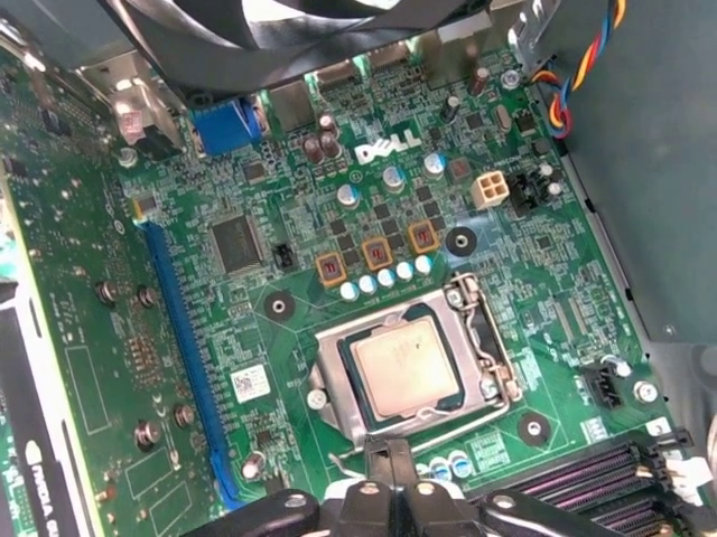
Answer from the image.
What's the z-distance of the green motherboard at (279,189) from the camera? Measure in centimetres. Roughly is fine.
Depth: 18 cm.
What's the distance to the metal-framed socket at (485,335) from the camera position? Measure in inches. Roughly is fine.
Estimated at 7 in.
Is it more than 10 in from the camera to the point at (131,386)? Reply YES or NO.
NO
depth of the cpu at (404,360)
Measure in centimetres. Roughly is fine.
The depth is 16 cm.
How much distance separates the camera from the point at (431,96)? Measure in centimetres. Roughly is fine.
It's roughly 18 cm from the lens.
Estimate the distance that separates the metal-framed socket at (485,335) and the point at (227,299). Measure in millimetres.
About 100 mm.
